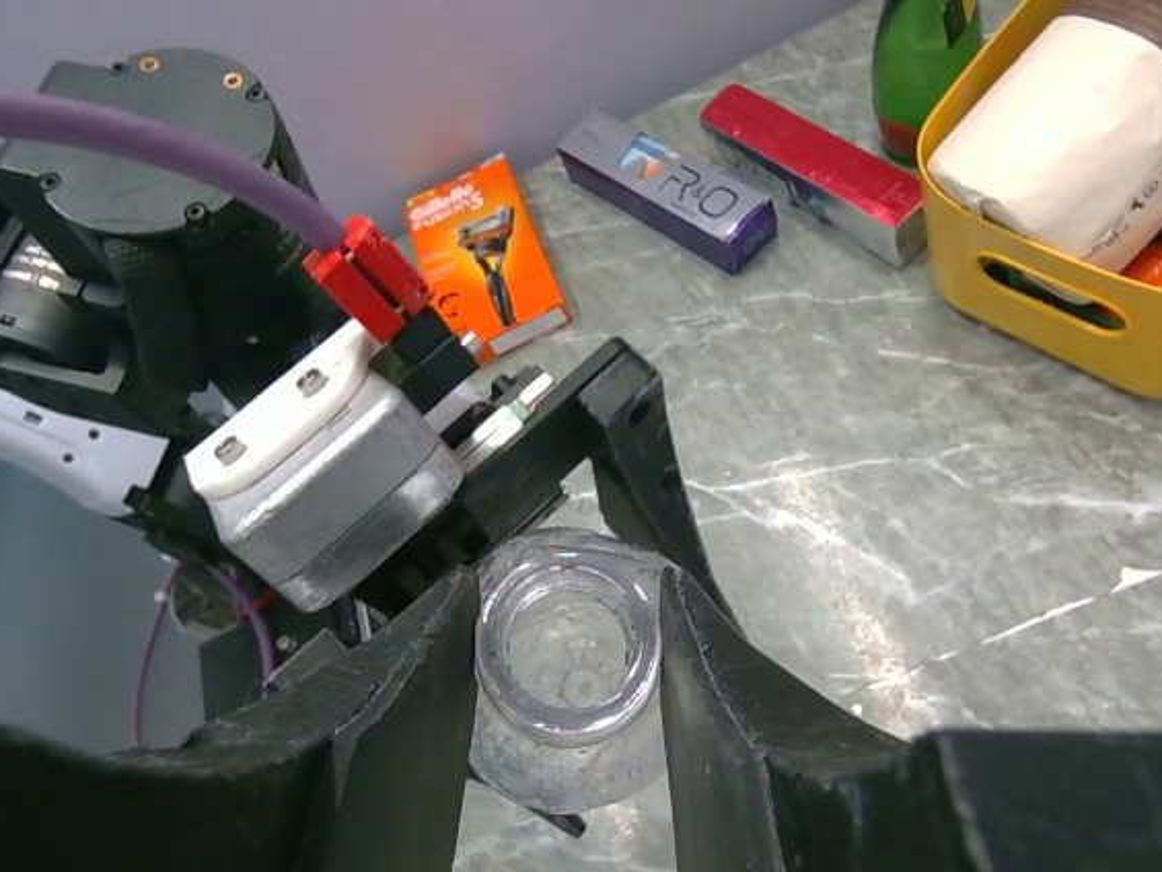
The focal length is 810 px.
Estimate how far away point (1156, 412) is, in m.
0.456
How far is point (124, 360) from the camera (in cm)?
25.7
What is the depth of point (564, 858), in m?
0.459
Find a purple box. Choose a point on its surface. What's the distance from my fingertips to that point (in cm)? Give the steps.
Where the fingertips would meet: at (568, 589), depth ≈ 14.9 cm
Purple box: at (690, 200), depth ≈ 57.8 cm
Forward = object depth − fingertip depth = 57.8 − 14.9 = 42.9 cm
Right of the fingertips ≈ 7.2 cm
Down from the fingertips ≈ -22.5 cm
Straight-line distance = √(forward² + right² + down²) = √(42.9² + 7.2² + (-22.5)²) = 49.0 cm
